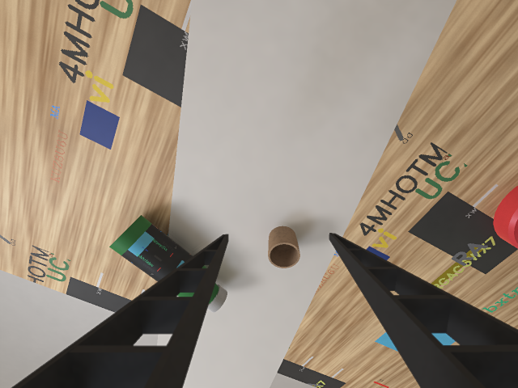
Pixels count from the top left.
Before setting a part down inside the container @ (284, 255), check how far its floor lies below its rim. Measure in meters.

0.028

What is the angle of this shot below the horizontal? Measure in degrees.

66

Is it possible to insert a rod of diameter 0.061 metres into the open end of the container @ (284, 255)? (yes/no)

No.

